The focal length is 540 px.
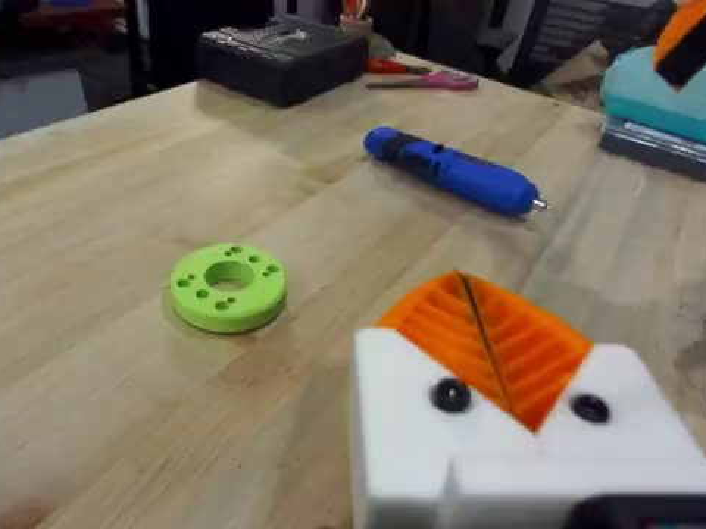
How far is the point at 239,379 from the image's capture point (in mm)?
356

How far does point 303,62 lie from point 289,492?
58.9cm

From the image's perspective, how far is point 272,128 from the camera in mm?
679

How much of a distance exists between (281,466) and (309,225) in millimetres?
259

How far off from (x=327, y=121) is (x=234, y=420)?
1.594 feet

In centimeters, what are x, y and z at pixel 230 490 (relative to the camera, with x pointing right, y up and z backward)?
(-6.8, -12.6, -29.4)

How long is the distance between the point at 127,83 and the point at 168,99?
239.4cm

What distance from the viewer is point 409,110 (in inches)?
30.98

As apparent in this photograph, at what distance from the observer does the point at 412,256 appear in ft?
1.63

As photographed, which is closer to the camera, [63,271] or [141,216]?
[63,271]

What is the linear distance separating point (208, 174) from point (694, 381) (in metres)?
0.48

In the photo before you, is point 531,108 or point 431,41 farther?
point 431,41

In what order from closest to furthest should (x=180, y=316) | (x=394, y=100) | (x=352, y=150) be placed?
(x=180, y=316)
(x=352, y=150)
(x=394, y=100)

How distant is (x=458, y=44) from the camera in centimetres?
176.7

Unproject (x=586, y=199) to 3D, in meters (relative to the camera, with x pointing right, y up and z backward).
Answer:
(0.272, 0.076, -0.639)

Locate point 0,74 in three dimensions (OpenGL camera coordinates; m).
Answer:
(-0.878, 0.475, -1.304)

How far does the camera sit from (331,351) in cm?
38.8

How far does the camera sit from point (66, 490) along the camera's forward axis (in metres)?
0.28

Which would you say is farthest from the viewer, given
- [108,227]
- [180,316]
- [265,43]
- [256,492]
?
[265,43]

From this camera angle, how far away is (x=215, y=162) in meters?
0.59

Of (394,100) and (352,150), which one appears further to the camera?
(394,100)

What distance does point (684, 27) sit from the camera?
27.3 cm

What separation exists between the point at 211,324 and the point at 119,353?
6.3 centimetres
